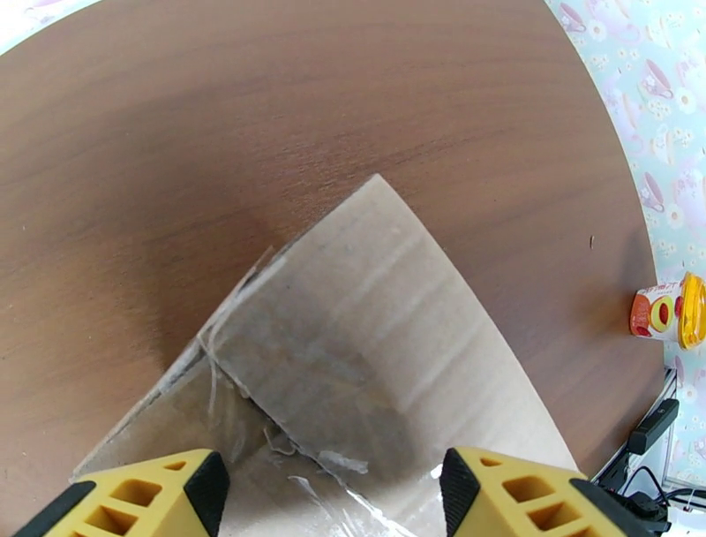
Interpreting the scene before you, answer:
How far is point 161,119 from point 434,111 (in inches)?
8.98

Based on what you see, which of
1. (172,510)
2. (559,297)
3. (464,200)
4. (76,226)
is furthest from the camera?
(559,297)

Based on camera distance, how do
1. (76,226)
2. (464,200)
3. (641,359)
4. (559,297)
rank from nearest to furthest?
(76,226), (464,200), (559,297), (641,359)

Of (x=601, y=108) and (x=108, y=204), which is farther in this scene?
(x=601, y=108)

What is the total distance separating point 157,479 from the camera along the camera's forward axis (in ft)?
0.22

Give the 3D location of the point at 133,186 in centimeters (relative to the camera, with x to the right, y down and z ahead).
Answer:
(-14.4, -6.5, 23.2)

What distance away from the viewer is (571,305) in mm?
327

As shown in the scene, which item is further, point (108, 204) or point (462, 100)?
point (462, 100)

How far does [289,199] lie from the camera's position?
0.26 meters

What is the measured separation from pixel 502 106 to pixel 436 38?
97mm

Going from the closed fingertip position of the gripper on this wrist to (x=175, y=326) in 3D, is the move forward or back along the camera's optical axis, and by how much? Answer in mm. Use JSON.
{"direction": "forward", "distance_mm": 145}

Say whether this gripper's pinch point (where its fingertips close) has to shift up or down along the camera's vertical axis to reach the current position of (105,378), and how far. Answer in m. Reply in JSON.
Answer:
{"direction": "down", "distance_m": 0.023}

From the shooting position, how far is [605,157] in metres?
0.37

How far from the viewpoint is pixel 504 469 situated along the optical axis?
2.76 inches

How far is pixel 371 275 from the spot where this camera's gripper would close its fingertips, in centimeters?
6.4

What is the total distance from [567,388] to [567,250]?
0.14m

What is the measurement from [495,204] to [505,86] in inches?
5.72

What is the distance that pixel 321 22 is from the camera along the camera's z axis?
0.28m

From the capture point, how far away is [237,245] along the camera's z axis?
24.9cm

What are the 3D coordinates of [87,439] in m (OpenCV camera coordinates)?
(-0.185, 0.121, 0.210)

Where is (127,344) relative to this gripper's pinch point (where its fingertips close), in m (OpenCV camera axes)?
(-0.146, -0.002, 0.135)

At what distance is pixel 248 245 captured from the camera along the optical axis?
251mm

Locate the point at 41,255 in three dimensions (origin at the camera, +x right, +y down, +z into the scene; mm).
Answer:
(-219, -17, 210)

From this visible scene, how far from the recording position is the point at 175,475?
7.0 cm

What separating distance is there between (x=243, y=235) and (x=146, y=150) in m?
0.10

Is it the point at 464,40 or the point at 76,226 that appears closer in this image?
the point at 76,226

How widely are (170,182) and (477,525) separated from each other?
260mm
